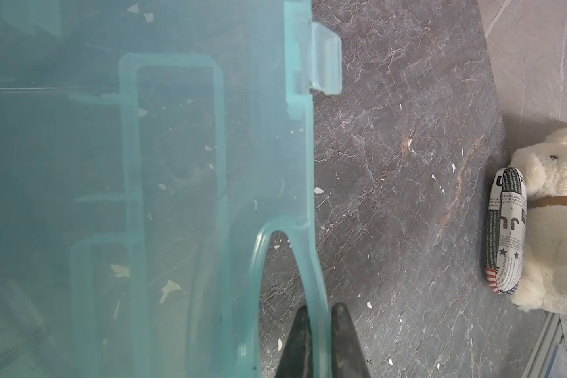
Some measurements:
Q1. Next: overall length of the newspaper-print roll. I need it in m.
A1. Approx. 0.156 meters

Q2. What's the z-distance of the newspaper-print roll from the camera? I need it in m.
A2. Approx. 0.344 meters

